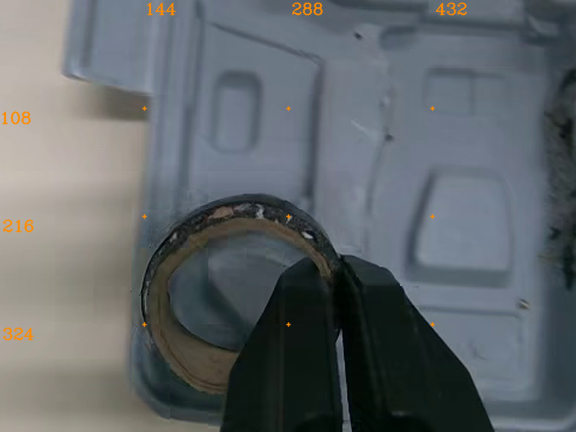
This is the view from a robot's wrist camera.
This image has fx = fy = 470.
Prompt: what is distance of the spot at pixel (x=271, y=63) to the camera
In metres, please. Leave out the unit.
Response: 0.130

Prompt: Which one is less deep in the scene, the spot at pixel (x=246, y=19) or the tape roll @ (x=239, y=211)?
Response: tape roll @ (x=239, y=211)

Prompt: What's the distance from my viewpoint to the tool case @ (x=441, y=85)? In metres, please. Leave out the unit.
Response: 0.133

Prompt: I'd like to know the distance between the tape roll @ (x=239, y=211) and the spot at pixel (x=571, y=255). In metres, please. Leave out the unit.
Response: 0.088

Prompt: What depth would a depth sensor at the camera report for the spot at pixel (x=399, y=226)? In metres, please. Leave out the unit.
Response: 0.126

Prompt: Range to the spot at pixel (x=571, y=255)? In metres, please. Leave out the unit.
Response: 0.123

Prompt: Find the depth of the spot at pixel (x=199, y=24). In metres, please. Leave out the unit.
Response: 0.130

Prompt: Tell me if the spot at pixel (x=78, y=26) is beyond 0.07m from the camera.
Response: yes

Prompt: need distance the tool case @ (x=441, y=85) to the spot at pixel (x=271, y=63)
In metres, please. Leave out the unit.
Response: 0.048

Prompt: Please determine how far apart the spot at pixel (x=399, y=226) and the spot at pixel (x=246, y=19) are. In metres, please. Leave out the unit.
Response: 0.071

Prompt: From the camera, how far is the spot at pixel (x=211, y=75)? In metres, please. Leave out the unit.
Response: 0.128

